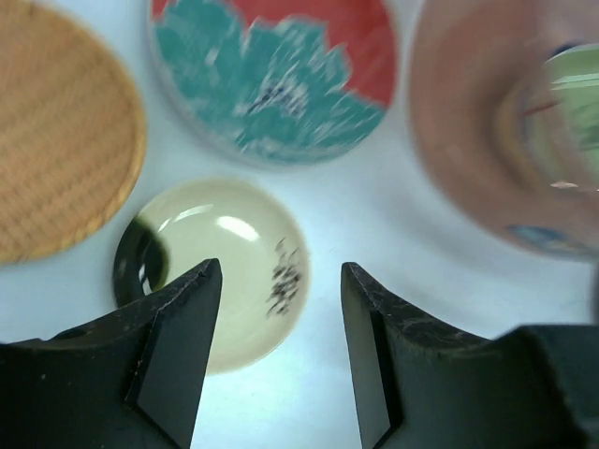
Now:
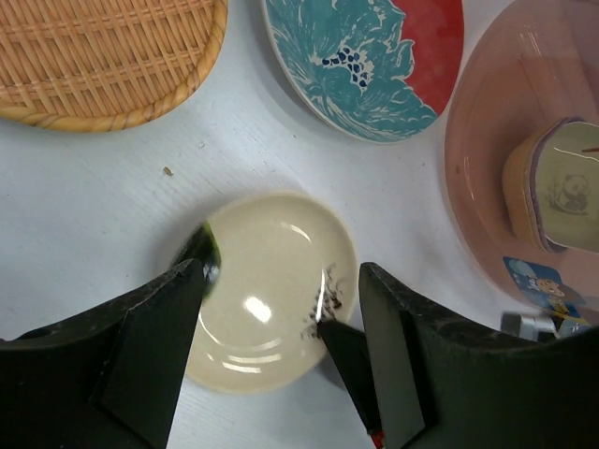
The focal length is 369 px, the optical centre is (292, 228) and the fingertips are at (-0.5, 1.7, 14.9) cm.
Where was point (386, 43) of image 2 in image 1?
[313, 60]
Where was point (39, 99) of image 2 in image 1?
[15, 241]
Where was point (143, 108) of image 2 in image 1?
[96, 216]
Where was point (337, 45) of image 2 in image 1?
[260, 87]
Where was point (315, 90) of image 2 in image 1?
[247, 137]
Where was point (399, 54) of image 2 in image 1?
[331, 64]
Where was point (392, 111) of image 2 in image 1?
[336, 124]
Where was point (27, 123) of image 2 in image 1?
[10, 262]
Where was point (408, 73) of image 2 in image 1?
[347, 77]
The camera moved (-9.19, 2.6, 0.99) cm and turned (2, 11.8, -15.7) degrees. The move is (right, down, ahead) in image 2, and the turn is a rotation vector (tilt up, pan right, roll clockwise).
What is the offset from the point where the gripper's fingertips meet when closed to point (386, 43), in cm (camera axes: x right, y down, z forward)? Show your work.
Match in image 1: (313, 60)
Lens distortion: small
With the camera's turn undone = (313, 60) rotated by (-2, -11.8, 15.7) degrees = (280, 77)
Disparity in x = 280 − 386 = -106 px
Pixels from centre = 280 − 292 = -12 px
Depth = (focal length × move right − pixels from centre × move ahead) / disparity = (369 × (-9.19) − (-12) × 0.99) / (-106) = (-3391.11 − (-11.88)) / (-106) = -3379.23 / (-106) = 31.9 cm
Right of the camera ≈ 8.2 cm
Down from the camera ≈ -16.2 cm
From the fingertips = (right, down, depth) − fingertips = (8.2, -16.2, 31.9) − (-0.5, 1.7, 14.9) = (8.7, -17.9, 17.0) cm
Between the fingers? no
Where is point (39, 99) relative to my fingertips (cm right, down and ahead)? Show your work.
Match in image 1: (15, 241)
Lens distortion: small
With the camera's turn undone = (15, 241) rotated by (-2, -11.8, 15.7) degrees = (-119, 155)
Disparity in x = -119 − 39 = -158 px
Pixels from centre = -119 − 292 = -411 px
Depth = (focal length × move right − pixels from centre × move ahead) / disparity = (369 × (-9.19) − (-411) × 0.99) / (-158) = (-3391.11 − (-406.89)) / (-158) = -2984.22 / (-158) = 18.9 cm
Right of the camera ≈ -13.1 cm
Down from the camera ≈ -6.7 cm
From the fingertips = (right, down, depth) − fingertips = (-13.1, -6.7, 18.9) − (-0.5, 1.7, 14.9) = (-12.6, -8.4, 4.0) cm
Between the fingers? no
